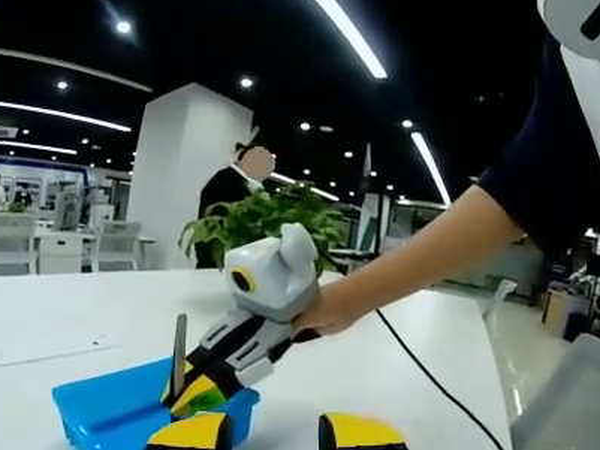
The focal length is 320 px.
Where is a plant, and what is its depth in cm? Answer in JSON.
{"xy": [231, 226], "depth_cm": 75.4}
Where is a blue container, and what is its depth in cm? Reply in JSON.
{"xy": [111, 413], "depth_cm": 26.9}
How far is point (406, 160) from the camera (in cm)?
487.4
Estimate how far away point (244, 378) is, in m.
0.256
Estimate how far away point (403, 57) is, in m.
2.483
